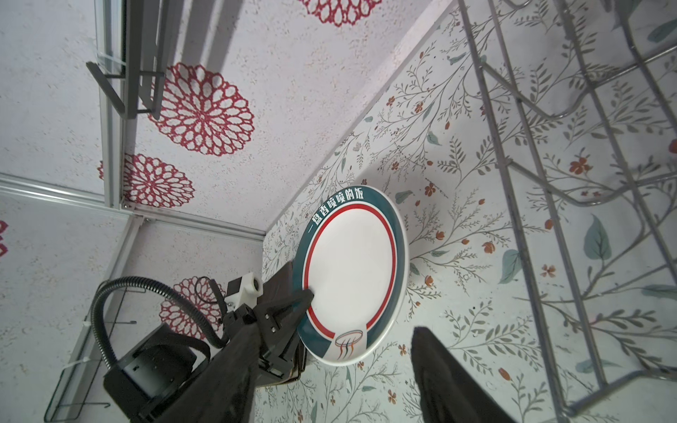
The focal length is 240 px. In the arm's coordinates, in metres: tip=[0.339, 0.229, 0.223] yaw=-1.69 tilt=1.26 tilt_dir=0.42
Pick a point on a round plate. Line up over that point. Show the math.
Round plate: pixel (351, 262)
Where the gripper would land: (542, 339)
Offset right in the picture ≈ -0.156 m
Offset up in the picture ≈ 0.086 m
Picture right, in the arm's axes = (cos(yaw), sin(yaw)) = (cos(-1.69), sin(-1.69)) = (-0.119, -0.993)
Picture up, in the arm's axes = (-sin(yaw), cos(yaw)) = (0.993, -0.119)
Move = offset right × picture right + offset up × picture up = -0.156 × (-0.119, -0.993) + 0.086 × (0.993, -0.119) = (0.104, 0.145) m
Target = tip + move = (0.339, 0.229) + (0.104, 0.145) = (0.443, 0.374) m
Length of the move = √(0.104² + 0.145²) = 0.178 m
Lined up already (within 0.02 m)? 0.178 ≥ 0.02, so no
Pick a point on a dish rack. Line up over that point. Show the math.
Dish rack: pixel (565, 410)
Where the gripper would land: (542, 339)
Offset right in the picture ≈ 0.000 m
Offset up in the picture ≈ -0.042 m
Picture right, in the arm's axes = (cos(yaw), sin(yaw)) = (cos(-1.69), sin(-1.69)) = (-0.119, -0.993)
Picture up, in the arm's axes = (-sin(yaw), cos(yaw)) = (0.993, -0.119)
Move = offset right × picture right + offset up × picture up = 0.000 × (-0.119, -0.993) + (-0.042) × (0.993, -0.119) = (-0.042, 0.005) m
Target = tip + move = (0.339, 0.229) + (-0.042, 0.005) = (0.297, 0.234) m
Length of the move = √((-0.042)² + 0.005²) = 0.042 m
Lined up already (within 0.02 m)? 0.042 ≥ 0.02, so no
